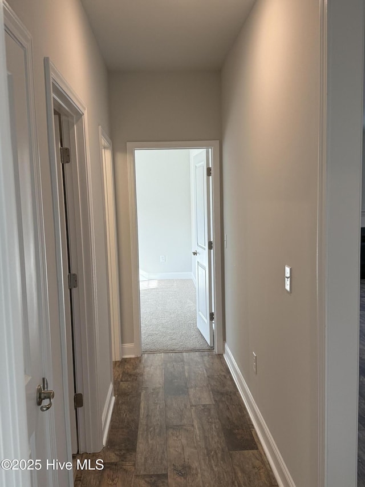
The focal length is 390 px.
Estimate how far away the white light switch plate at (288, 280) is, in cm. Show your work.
Opposite edges: (288, 265), (287, 292)
Real size ≈ 12.6 cm
Apparent size = √((288 − 287)² + (292 − 265)²) = 27 px
Distance from the camera = focal length × real size / apparent size = 390 × 12.6 / 27 = 182.0 cm
